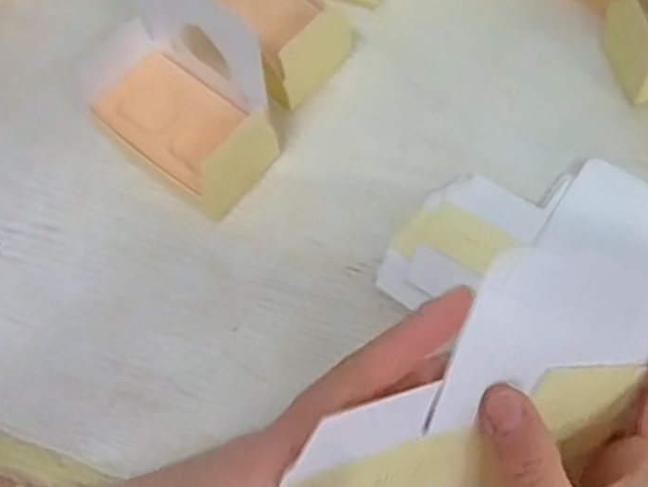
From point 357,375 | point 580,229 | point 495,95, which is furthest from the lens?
point 495,95

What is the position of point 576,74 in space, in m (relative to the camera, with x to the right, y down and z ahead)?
(0.166, -0.111, 0.456)

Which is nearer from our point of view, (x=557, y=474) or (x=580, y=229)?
(x=557, y=474)

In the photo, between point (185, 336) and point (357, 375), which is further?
point (185, 336)

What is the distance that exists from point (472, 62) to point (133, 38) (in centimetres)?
20.8

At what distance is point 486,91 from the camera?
455 mm

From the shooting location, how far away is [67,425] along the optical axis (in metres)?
0.405

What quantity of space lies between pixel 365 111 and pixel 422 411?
262 mm

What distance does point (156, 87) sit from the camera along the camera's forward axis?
442 millimetres

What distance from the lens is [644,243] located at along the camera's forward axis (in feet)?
1.295

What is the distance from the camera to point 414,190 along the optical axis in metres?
0.429

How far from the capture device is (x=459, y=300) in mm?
223

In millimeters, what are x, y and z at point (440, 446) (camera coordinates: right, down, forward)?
(42, 72, 252)

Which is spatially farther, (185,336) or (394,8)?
(394,8)

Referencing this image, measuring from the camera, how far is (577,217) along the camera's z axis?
406mm

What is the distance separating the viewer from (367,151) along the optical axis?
0.444m

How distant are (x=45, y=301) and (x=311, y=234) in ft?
0.512

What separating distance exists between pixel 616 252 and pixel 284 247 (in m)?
0.193

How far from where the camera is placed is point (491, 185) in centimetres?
42.6

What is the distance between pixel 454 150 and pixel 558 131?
0.223ft

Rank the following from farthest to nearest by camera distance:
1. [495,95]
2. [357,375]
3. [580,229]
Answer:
[495,95] → [580,229] → [357,375]

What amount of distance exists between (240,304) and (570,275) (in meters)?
0.191

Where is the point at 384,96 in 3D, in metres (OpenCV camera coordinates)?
(0.041, -0.094, 0.460)
